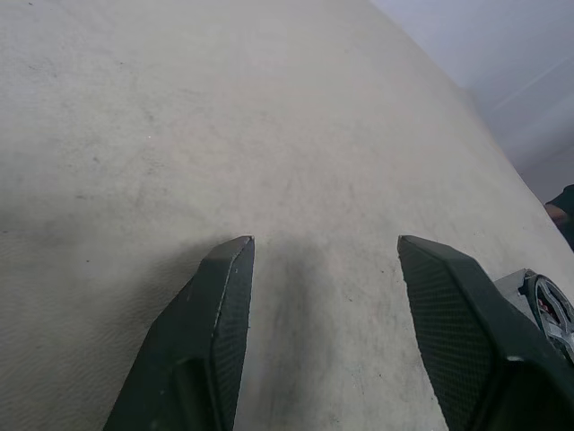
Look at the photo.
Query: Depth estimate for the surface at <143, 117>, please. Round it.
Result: That's 12 centimeters.
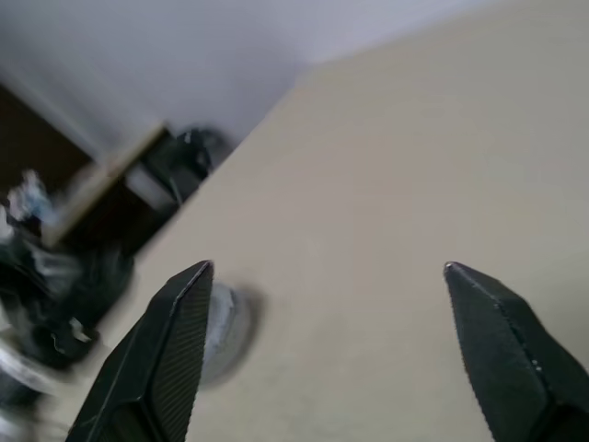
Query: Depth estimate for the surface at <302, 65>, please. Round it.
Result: That's 83 centimeters.
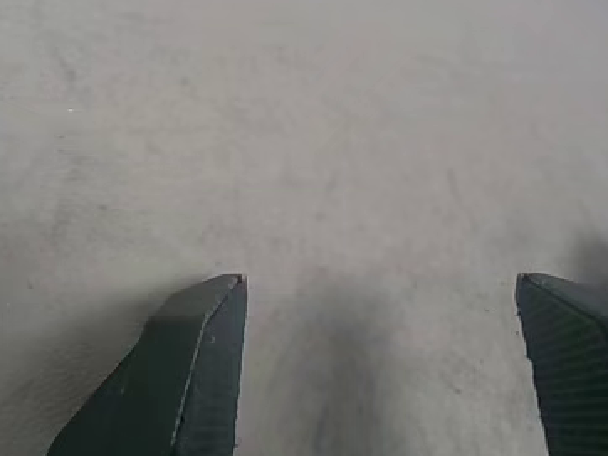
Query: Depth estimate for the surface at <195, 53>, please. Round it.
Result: That's 15 centimeters.
